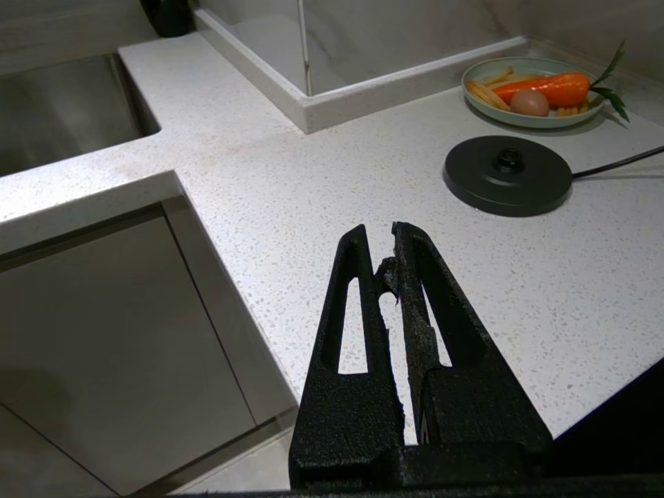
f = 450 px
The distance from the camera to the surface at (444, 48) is 66.1 cm.
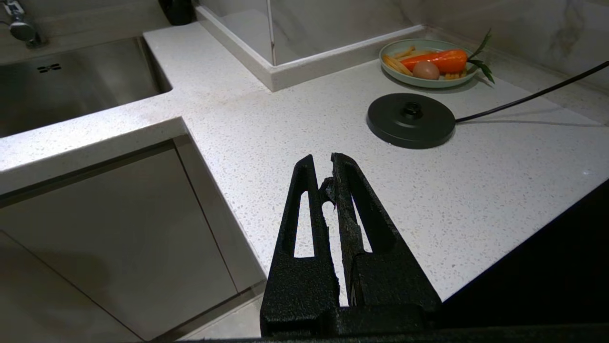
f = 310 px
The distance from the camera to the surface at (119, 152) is 54.3 cm.
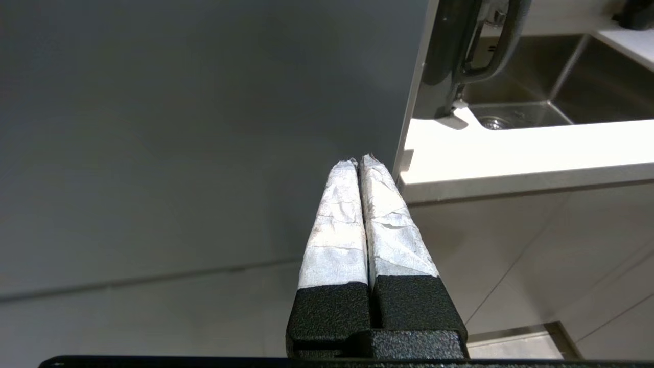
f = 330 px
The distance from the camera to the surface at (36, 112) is 22.8 cm.
